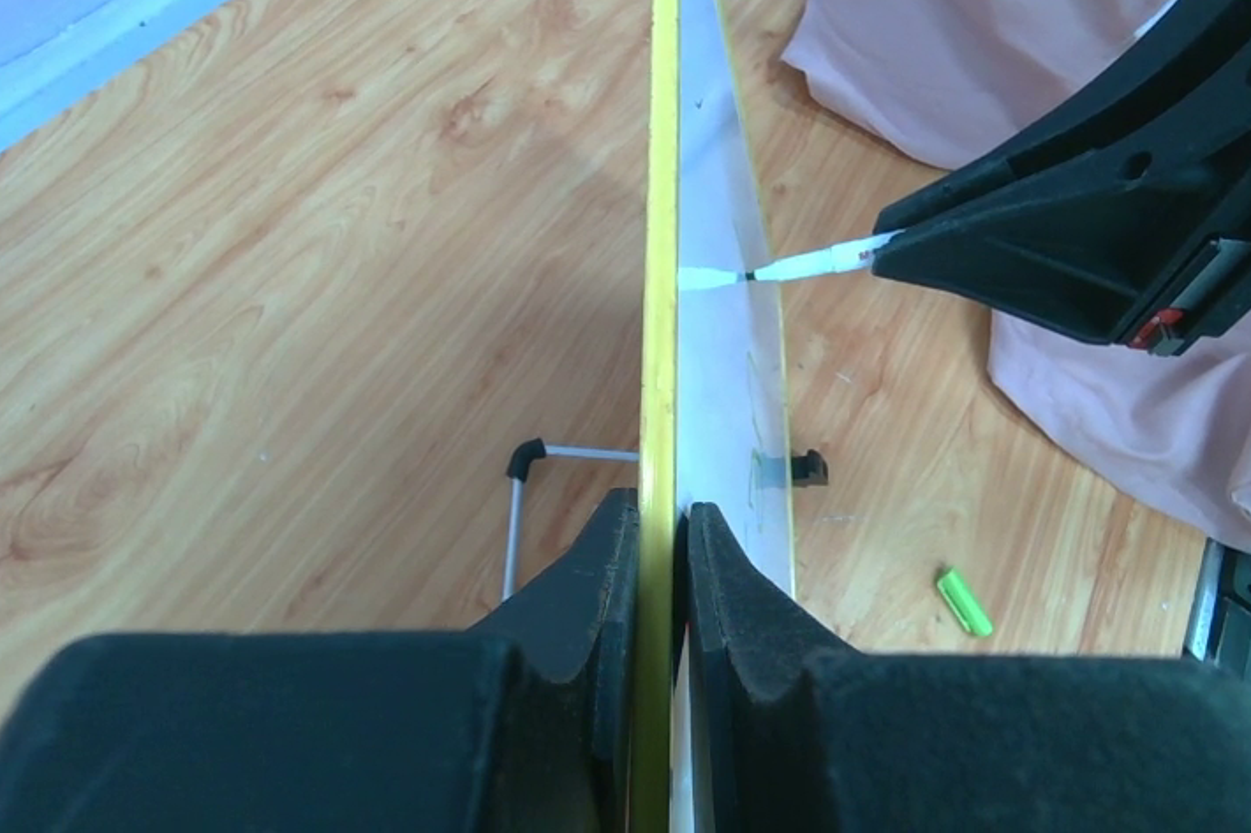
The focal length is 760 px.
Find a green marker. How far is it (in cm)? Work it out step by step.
Position in the image: (952, 585)
Opposite edges: (944, 575), (986, 635)
Apparent size = sqrt((986 - 944)^2 + (635 - 575)^2) = 73 px
Physical size ≈ 4.1 cm
Distance = focal length * physical size / apparent size = 760 * 4.1 / 73 = 42.7 cm
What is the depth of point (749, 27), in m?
0.558
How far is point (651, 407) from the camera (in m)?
0.135
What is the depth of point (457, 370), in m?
0.404
